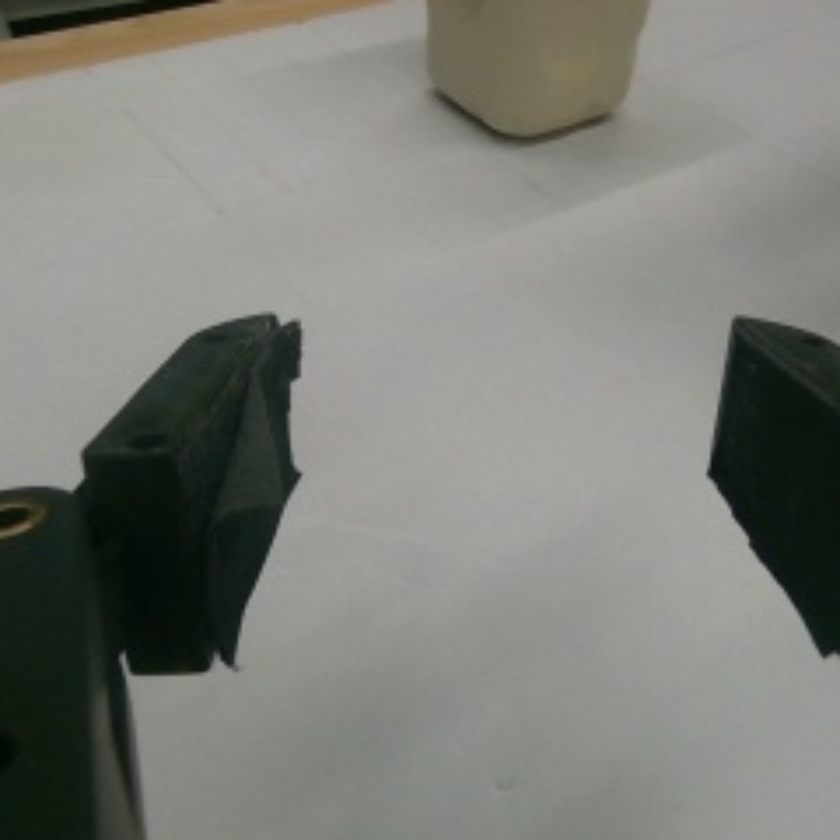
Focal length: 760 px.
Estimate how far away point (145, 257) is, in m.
0.278
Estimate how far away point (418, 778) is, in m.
0.163
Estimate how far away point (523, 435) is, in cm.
23.0
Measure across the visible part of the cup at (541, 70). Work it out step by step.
True size: about 9.4 cm
Opposite edges: (428, 70), (631, 70)
Size in pixels = 631 - 428 = 203 px
